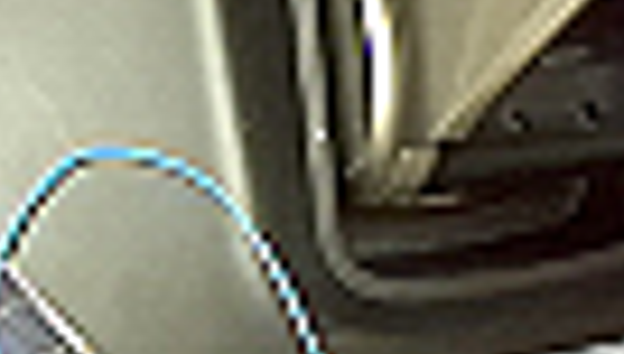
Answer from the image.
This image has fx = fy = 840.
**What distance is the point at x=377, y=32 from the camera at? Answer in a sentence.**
It's about 33.6 centimeters away.

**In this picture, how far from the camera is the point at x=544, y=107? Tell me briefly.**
28.7 centimeters.

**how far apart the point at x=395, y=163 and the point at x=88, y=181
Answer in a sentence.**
My estimate is 13.7 centimeters.

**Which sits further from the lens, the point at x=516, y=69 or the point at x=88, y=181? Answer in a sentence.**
I'd go with the point at x=88, y=181.

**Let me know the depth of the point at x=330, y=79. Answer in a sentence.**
I'd say 38.0 centimeters.

